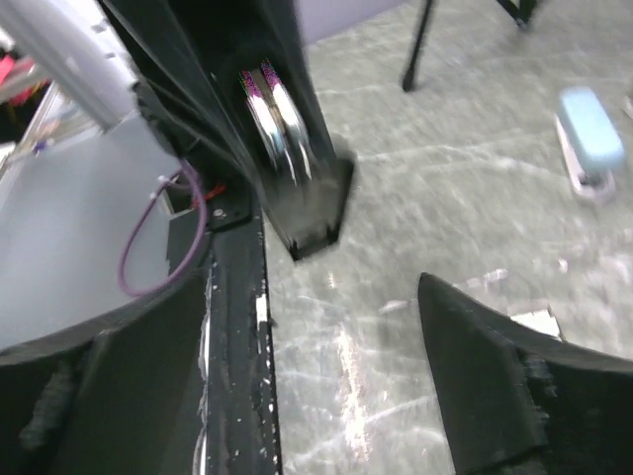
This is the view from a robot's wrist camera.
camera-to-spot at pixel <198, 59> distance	5.9 inches
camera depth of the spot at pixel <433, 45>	21.1 inches
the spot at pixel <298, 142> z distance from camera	5.4 inches
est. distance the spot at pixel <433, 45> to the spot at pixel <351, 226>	12.3 inches
